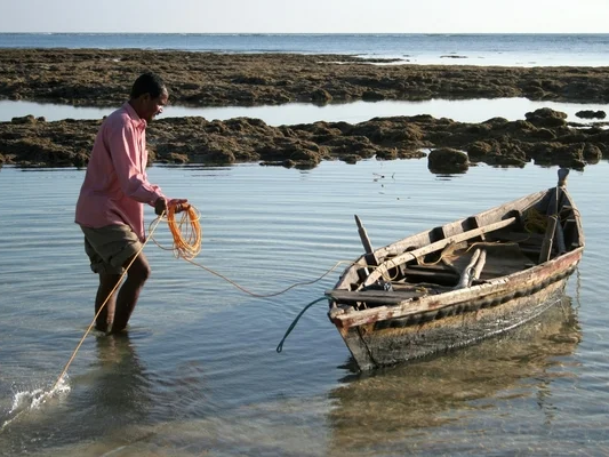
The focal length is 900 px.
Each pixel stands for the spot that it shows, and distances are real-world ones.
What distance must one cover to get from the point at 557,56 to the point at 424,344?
236 feet

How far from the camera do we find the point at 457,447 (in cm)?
560

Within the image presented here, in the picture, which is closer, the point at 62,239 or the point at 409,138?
the point at 62,239

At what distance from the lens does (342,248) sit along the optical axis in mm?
10432

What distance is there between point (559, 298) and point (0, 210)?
7511mm

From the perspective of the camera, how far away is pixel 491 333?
302 inches

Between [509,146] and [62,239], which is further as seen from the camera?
[509,146]

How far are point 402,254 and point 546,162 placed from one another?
34.2ft

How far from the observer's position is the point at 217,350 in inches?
288

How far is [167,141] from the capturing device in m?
18.4

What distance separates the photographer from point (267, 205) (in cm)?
1285

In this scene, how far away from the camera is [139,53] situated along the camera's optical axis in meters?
65.7

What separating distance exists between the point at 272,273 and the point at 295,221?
2285 millimetres

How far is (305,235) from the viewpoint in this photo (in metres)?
11.0

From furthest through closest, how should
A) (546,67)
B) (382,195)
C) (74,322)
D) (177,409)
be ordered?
(546,67) → (382,195) → (74,322) → (177,409)

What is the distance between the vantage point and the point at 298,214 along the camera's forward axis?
39.9 feet

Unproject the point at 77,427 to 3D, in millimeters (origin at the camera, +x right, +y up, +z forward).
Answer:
(-1460, -1281, 5784)

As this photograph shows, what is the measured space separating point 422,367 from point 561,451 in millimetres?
1588

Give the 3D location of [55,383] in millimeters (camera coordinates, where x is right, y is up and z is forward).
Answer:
(-1798, -1118, 6504)

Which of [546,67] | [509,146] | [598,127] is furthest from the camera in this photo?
[546,67]

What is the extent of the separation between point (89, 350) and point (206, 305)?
156 cm

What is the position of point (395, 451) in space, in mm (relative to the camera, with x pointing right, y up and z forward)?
(565, -1381, 5539)

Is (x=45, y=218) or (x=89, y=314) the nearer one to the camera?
(x=89, y=314)
